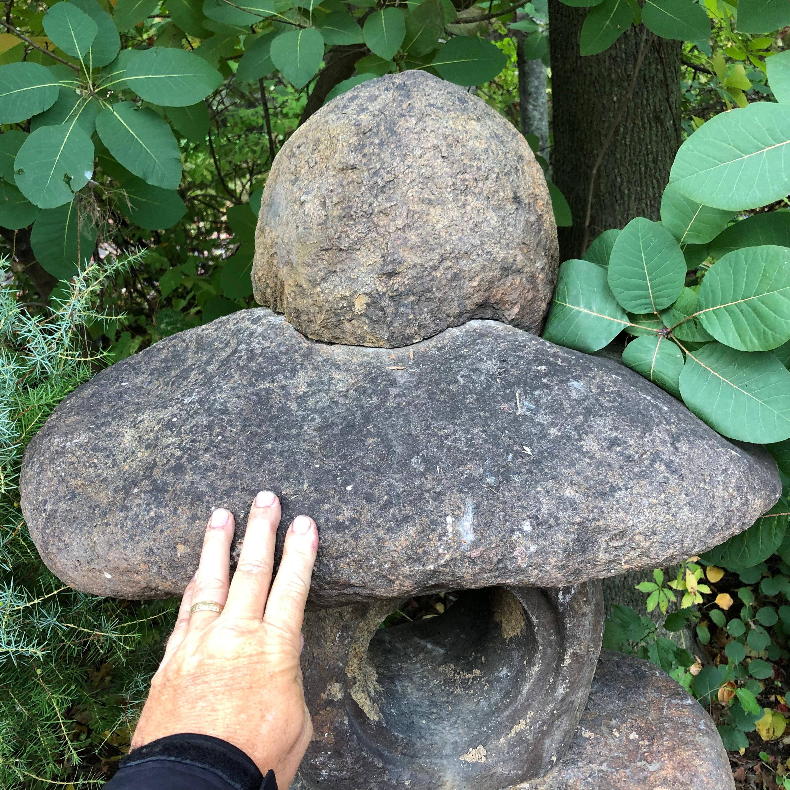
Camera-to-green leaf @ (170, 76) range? 86.4 cm
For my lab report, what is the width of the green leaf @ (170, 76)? 4.5 cm
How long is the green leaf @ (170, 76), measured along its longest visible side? 7.5 cm
